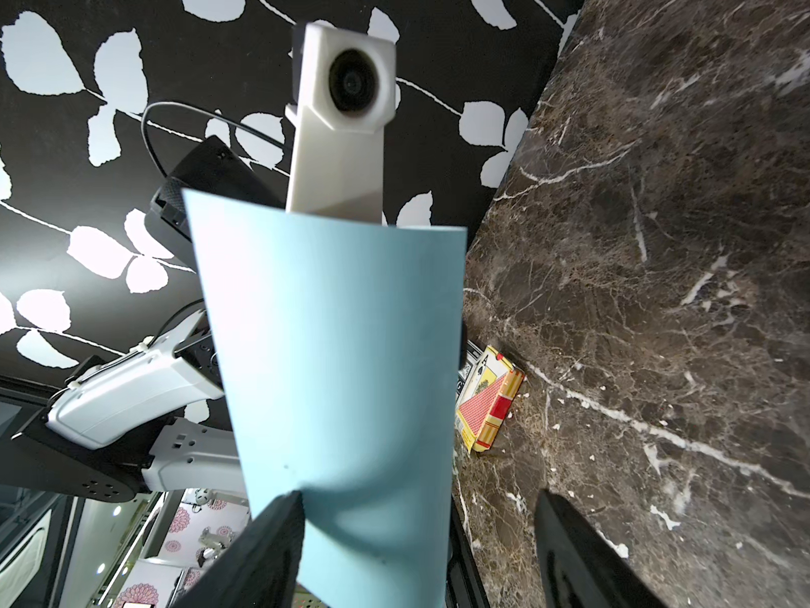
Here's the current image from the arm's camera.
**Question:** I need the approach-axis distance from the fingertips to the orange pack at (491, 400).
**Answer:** ~24.8 centimetres

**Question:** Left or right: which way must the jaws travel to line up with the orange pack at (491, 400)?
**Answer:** right

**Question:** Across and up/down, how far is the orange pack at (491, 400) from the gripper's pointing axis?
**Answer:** 8.7 centimetres to the right, then 17.3 centimetres down

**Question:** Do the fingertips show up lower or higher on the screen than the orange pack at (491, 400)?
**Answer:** lower

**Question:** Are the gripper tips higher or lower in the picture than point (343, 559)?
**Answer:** higher

